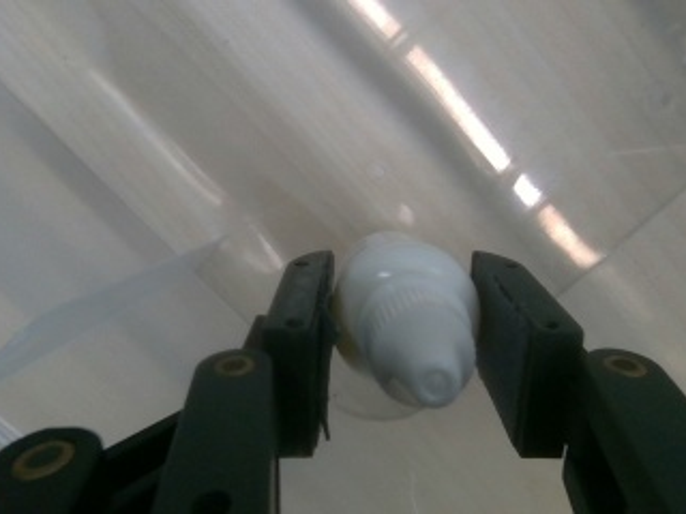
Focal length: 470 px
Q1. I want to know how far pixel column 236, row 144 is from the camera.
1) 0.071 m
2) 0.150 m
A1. 2) 0.150 m

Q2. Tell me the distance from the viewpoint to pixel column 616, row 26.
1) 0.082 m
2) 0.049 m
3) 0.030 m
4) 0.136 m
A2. 4) 0.136 m

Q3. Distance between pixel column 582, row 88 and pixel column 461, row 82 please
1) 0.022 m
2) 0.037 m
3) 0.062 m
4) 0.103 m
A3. 2) 0.037 m

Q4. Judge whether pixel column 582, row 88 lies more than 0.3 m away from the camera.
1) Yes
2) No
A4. 2) No

